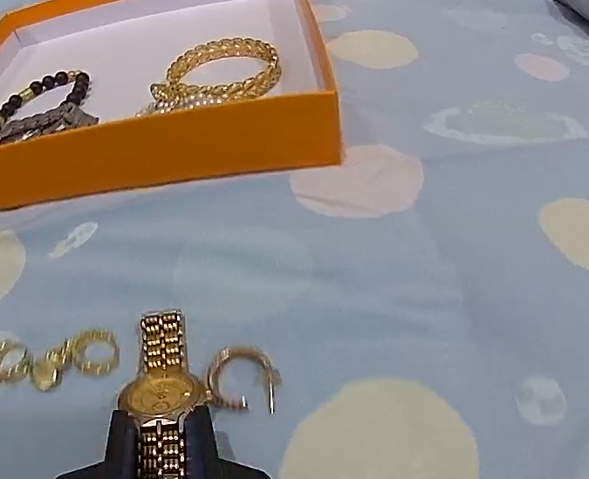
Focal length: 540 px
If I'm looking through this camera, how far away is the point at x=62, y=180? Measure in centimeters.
around 19.5cm
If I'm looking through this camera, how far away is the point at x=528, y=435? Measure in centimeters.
around 12.2cm
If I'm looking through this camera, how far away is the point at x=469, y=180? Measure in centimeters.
around 19.1cm
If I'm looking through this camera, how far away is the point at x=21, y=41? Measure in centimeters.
around 34.3cm
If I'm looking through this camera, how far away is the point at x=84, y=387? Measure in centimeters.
around 14.0cm
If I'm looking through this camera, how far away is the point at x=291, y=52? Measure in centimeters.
around 27.4cm
